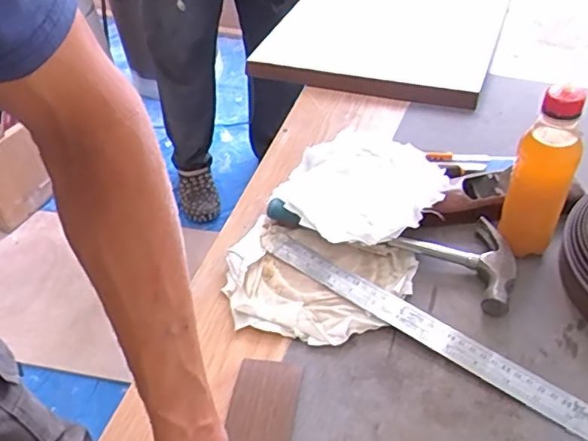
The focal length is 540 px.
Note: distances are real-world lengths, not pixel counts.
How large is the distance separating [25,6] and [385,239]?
1.263 feet

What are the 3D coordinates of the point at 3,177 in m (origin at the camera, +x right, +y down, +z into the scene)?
(-0.762, -0.113, 1.424)

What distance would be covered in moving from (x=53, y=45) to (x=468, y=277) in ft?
1.406

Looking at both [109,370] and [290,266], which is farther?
[109,370]

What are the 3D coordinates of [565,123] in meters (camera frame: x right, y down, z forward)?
(0.229, -0.082, 0.459)

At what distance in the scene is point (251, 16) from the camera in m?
1.251

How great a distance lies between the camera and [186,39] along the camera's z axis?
119.6 centimetres

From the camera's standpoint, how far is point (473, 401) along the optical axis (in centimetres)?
44.4

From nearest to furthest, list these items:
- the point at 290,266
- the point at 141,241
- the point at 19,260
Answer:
1. the point at 141,241
2. the point at 290,266
3. the point at 19,260

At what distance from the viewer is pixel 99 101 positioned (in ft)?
0.965

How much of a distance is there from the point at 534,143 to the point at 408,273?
0.554 feet

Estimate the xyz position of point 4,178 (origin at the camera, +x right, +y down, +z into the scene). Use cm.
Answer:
(-76.0, -11.0, 143.0)

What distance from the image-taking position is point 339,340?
1.610 ft

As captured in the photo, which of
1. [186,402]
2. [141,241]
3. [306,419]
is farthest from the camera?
[306,419]

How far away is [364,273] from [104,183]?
29.6 centimetres

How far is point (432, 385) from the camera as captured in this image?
1.507ft

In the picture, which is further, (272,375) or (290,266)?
(290,266)

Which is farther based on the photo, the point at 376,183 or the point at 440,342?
the point at 376,183

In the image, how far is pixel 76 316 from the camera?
128.7 centimetres

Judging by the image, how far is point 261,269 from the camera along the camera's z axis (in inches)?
21.49

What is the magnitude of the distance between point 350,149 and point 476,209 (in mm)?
163

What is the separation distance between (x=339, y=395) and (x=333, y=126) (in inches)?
16.01

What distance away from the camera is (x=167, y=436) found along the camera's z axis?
360mm
